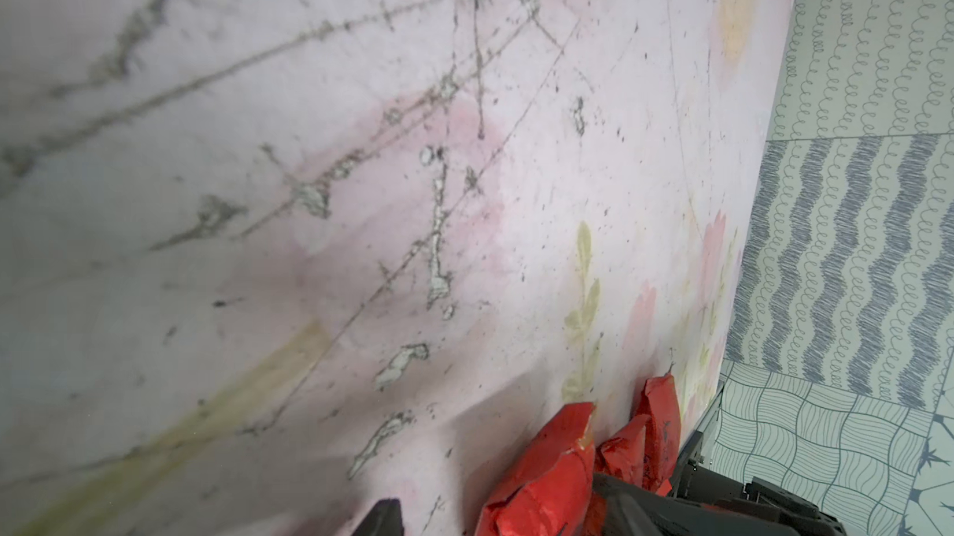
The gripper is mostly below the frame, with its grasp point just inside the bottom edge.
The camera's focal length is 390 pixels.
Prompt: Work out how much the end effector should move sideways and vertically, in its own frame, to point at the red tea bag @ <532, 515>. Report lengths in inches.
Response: right: 0.4 inches and down: 1.1 inches

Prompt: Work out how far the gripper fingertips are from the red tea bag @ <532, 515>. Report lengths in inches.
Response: roughly 1.5 inches

